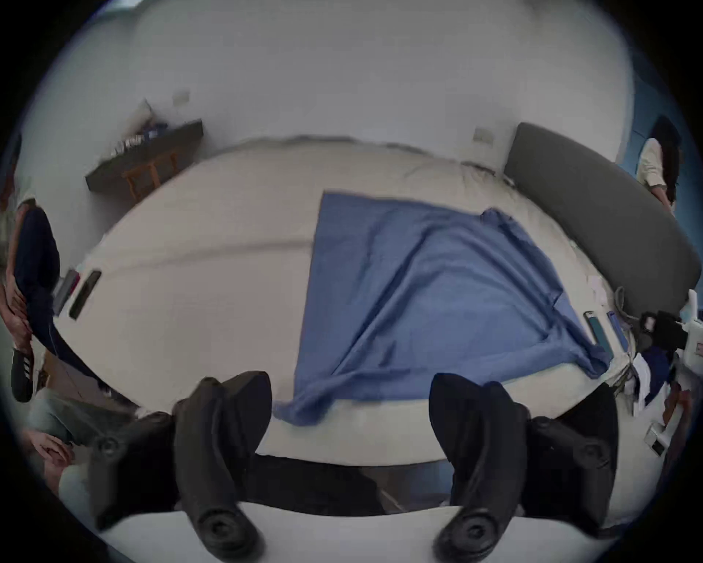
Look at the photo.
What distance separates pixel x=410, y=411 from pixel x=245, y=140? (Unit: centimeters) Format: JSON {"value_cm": 158.5}
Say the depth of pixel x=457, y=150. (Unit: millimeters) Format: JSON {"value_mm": 1148}
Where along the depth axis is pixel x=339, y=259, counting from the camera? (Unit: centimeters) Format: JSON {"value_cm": 33.6}
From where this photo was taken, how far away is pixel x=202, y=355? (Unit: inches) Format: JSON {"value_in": 7.8}
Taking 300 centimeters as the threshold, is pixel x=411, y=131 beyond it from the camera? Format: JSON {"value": false}
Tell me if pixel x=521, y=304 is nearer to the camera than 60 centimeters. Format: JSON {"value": true}
